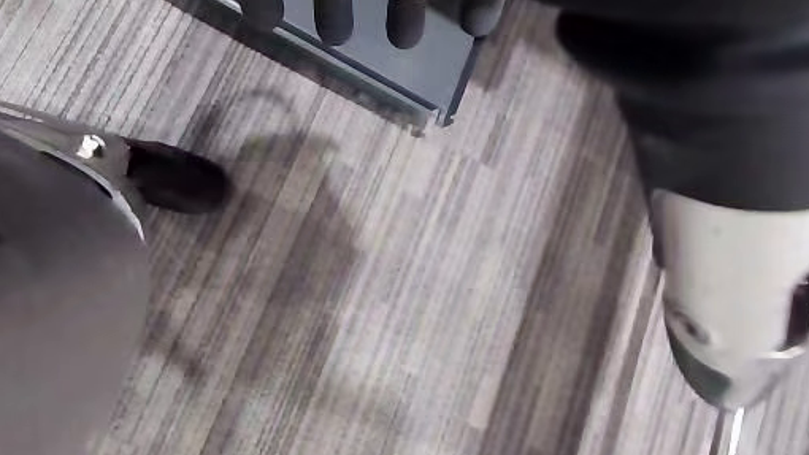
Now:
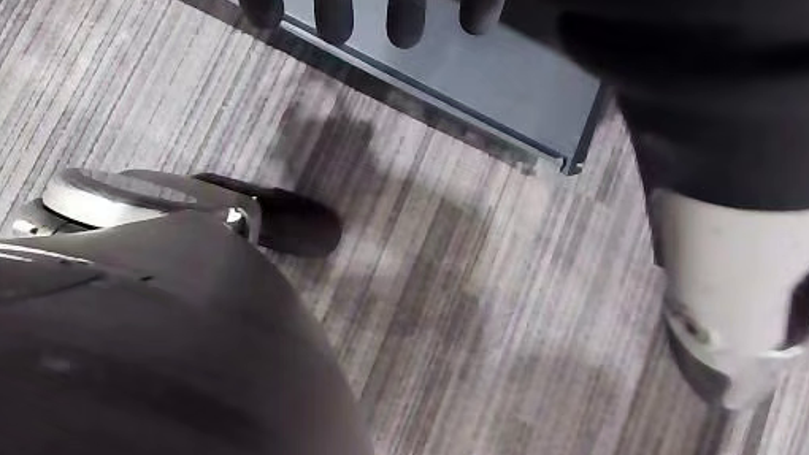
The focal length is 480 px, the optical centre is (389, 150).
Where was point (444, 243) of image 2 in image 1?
[334, 200]
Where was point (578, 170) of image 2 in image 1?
[450, 122]
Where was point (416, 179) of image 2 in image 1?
[307, 138]
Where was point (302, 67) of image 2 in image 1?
[187, 19]
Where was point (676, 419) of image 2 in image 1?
[552, 367]
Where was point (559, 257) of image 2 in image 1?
[445, 215]
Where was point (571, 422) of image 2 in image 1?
[455, 372]
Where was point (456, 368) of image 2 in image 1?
[343, 323]
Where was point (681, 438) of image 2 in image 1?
[557, 385]
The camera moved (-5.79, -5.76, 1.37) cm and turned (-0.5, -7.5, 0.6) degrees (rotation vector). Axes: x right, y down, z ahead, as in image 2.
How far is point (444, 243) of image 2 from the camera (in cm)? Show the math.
Match in image 1: (334, 200)
Lens distortion: small
Without the rotation = (334, 200) rotated by (0.5, 7.5, -0.6) degrees = (398, 196)
Parallax in y = 196 - 243 = -47 px
Pixels from centre = 196 - 150 = 46 px
Depth = (focal length * move down - pixels from centre * move ahead) / parallax = (480 * (-5.76) - 46 * 1.37) / (-47) = (-2764.8 - 63.02) / (-47) = -2827.82 / (-47) = 60.2 cm
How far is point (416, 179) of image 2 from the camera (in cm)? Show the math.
Match in image 1: (307, 138)
Lens distortion: small
Without the rotation = (307, 138) rotated by (0.5, 7.5, -0.6) degrees = (370, 135)
Parallax in x = 370 - 416 = -46 px
Pixels from centre = 370 - 389 = -19 px
Depth = (focal length * move right - pixels from centre * move ahead) / parallax = (480 * (-5.79) - (-19) * 1.37) / (-46) = (-2779.2 - (-26.03)) / (-46) = -2753.17 / (-46) = 59.9 cm
